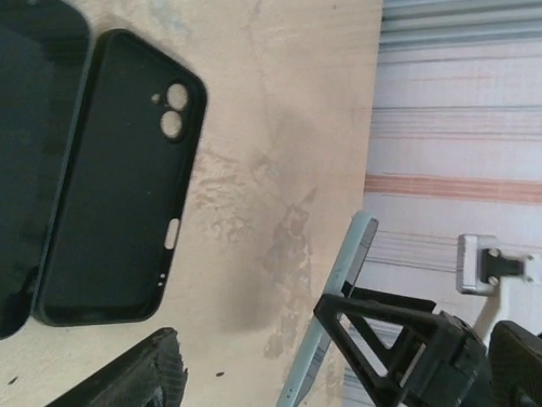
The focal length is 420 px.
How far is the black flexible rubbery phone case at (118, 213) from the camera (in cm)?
22.6
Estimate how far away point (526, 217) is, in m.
0.568
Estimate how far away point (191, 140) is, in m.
0.267
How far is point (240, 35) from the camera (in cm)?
31.2
